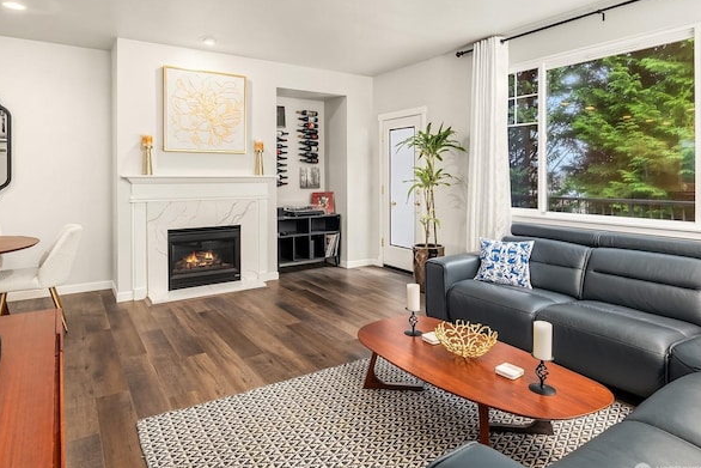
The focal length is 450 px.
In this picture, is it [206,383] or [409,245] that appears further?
[409,245]

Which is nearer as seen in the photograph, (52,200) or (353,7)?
(353,7)

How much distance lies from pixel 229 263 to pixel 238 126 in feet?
5.44

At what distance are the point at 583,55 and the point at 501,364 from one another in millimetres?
3140

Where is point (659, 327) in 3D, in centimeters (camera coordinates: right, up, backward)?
(177, -54, -261)

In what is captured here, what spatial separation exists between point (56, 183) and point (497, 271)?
462cm

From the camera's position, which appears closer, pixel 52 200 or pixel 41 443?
pixel 41 443

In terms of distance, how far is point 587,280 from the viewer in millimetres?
3377

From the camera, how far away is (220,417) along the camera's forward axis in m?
2.43

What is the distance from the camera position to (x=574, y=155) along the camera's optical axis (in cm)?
429

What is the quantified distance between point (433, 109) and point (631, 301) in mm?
3305

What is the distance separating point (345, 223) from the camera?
259 inches

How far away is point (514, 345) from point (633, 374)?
0.78 meters

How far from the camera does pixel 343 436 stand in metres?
2.26

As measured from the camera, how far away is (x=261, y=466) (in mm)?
2021

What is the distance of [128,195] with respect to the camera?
472 cm

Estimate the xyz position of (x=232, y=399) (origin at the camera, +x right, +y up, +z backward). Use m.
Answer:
(-0.70, -0.98, -2.64)

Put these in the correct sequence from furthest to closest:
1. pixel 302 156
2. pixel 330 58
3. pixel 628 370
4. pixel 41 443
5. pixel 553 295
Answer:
1. pixel 302 156
2. pixel 330 58
3. pixel 553 295
4. pixel 628 370
5. pixel 41 443

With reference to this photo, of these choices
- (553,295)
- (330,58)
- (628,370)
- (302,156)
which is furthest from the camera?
(302,156)

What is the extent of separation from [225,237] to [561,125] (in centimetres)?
382

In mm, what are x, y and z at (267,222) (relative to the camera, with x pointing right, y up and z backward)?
(-1063, 151, -5708)

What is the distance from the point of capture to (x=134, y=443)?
7.13 ft

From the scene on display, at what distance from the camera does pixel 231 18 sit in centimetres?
410
